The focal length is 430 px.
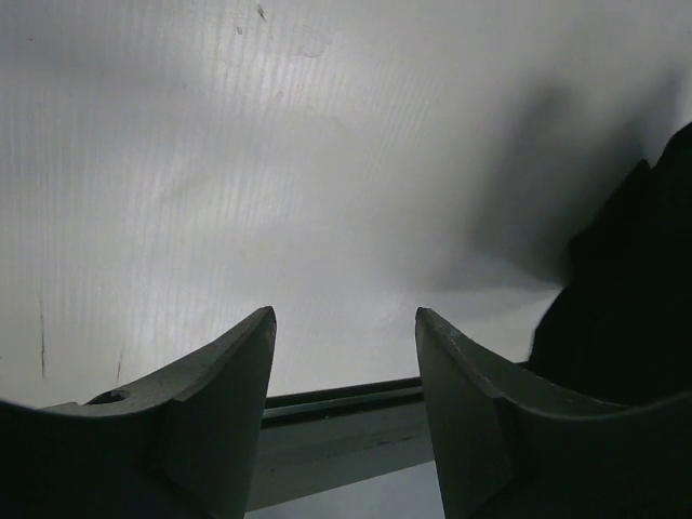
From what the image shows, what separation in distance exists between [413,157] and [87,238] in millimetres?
200

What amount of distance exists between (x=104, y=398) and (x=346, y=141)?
21.0 cm

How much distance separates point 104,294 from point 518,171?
30.5 centimetres

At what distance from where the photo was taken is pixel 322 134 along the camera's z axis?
0.25 meters

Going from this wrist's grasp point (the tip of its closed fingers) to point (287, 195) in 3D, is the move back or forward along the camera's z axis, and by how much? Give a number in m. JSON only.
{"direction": "forward", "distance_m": 0.108}

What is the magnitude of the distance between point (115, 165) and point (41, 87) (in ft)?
0.14

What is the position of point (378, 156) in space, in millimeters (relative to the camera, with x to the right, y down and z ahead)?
(20, -70, 271)

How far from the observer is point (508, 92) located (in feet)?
0.95

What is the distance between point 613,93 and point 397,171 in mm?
202

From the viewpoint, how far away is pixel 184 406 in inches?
2.69

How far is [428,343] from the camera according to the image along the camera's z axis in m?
0.12

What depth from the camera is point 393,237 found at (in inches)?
12.44

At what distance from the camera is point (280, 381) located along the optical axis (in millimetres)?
349

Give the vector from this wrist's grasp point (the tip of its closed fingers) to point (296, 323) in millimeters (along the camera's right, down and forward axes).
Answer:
(-37, 26, 172)

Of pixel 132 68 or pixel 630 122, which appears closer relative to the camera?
pixel 132 68

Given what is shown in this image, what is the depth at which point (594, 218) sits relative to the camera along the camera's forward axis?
0.42 metres

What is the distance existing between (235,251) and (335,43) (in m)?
0.13

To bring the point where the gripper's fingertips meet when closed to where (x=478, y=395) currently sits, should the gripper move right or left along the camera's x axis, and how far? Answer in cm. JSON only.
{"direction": "right", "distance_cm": 2.6}

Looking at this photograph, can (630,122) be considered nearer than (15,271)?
No

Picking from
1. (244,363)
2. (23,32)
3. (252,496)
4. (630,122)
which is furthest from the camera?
(252,496)

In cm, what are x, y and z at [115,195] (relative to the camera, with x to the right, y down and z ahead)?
(-11.8, -3.6, 21.4)

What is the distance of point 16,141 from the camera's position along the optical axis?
184 mm

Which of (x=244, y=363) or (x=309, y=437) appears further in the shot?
(x=309, y=437)

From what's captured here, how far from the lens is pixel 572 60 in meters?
0.30

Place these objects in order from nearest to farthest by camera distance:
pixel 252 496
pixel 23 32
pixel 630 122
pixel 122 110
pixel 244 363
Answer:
1. pixel 244 363
2. pixel 23 32
3. pixel 122 110
4. pixel 630 122
5. pixel 252 496

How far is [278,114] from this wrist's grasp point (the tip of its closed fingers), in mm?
131

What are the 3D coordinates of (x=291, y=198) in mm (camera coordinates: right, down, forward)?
(-35, -42, 260)
